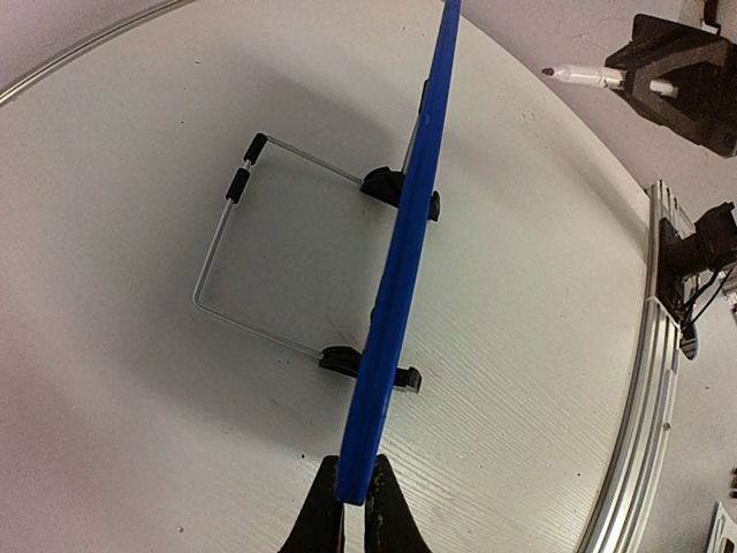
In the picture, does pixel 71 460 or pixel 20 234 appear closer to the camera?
pixel 71 460

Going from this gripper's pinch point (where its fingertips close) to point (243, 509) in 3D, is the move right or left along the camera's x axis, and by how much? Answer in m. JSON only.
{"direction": "left", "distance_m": 0.075}

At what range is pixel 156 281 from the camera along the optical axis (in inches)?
9.80

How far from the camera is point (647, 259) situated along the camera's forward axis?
50.4 centimetres

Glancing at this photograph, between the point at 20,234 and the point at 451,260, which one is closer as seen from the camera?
the point at 20,234

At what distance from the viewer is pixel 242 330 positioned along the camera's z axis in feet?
0.85

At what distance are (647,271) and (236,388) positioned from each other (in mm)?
587

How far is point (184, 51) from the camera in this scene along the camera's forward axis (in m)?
0.34

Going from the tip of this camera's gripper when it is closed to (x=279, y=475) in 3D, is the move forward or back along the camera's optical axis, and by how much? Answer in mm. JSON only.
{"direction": "forward", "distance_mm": 137}

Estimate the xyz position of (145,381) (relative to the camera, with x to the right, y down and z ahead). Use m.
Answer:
(-0.139, 0.073, 0.222)

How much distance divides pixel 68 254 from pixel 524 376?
39.2 cm

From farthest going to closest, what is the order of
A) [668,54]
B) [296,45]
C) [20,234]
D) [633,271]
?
[633,271], [296,45], [20,234], [668,54]

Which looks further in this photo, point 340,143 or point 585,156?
point 585,156

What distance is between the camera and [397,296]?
0.07 m

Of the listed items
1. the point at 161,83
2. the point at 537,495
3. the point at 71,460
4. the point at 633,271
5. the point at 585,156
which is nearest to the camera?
the point at 71,460

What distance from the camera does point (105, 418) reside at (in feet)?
0.67

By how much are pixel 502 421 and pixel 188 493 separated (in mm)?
253

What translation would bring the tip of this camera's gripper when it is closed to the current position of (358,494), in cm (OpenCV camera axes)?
(0.0, -1.1, -3.0)

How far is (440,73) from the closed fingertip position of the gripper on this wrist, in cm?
10.7

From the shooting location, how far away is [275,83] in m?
0.36

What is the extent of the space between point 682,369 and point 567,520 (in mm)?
336

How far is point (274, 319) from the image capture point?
0.891ft

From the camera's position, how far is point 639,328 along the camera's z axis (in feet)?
1.42

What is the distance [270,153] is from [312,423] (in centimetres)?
22.1

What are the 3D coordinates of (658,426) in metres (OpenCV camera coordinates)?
(0.377, 0.198, 0.366)

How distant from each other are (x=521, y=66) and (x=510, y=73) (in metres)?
0.06

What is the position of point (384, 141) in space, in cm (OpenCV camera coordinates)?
(2.5, -12.7, 37.5)
